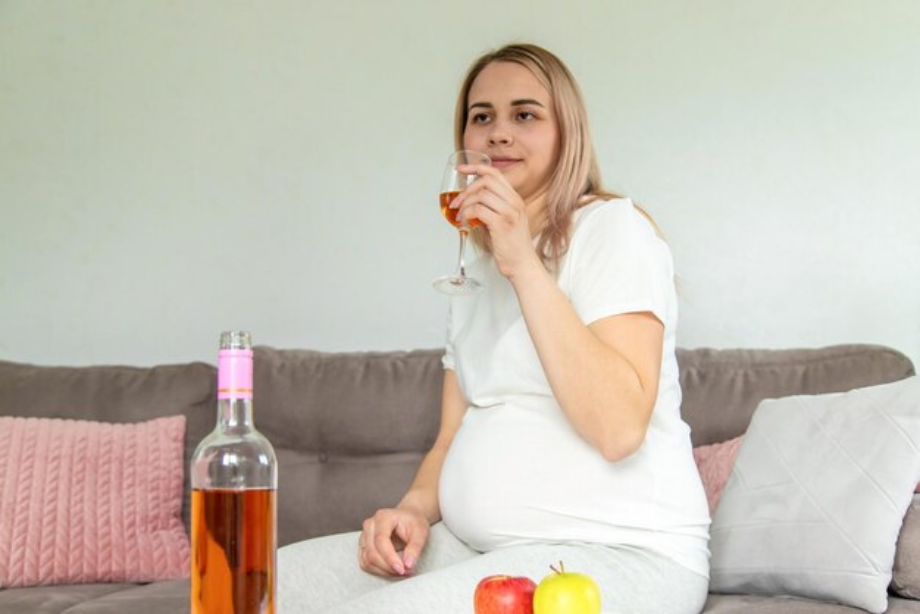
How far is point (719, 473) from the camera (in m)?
2.02
